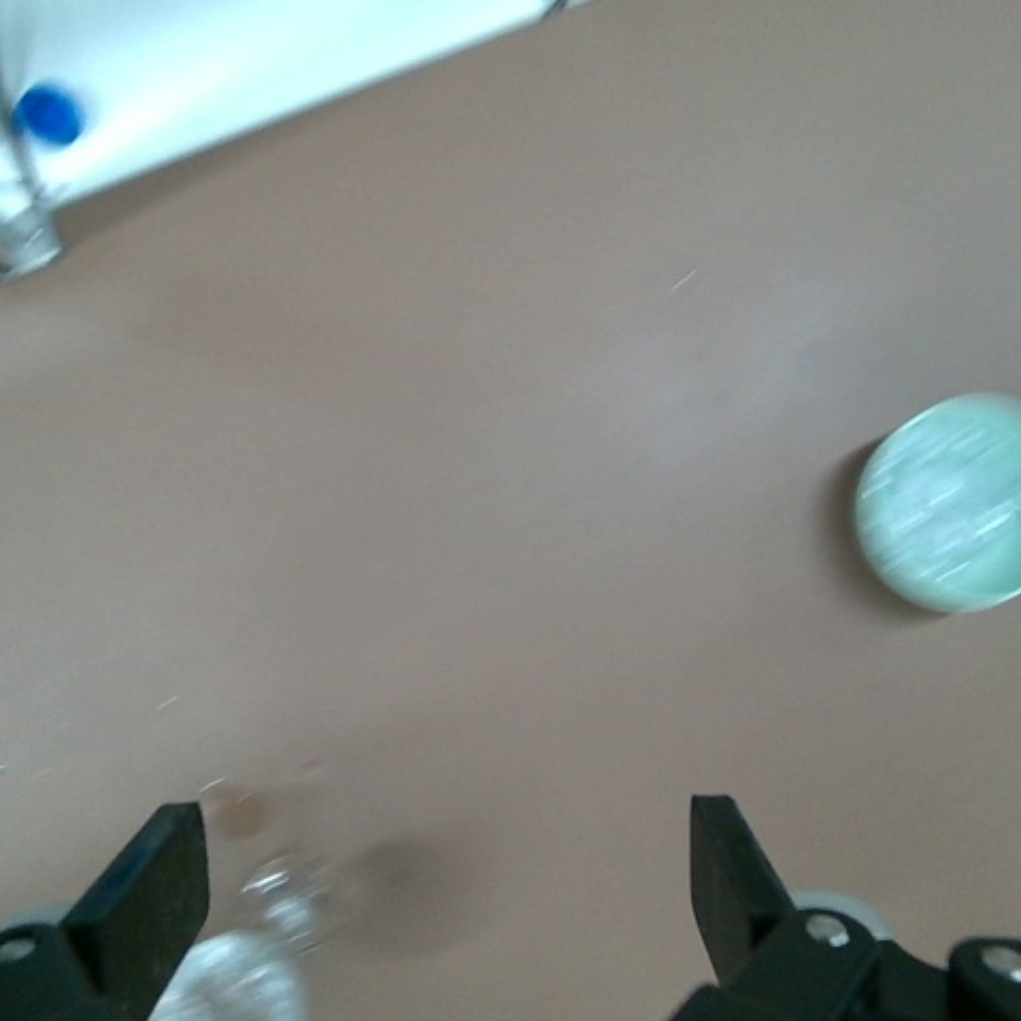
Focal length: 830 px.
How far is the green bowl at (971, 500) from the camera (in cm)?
55.1
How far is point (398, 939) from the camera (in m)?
0.577
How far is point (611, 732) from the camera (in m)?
0.582
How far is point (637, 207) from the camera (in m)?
0.599
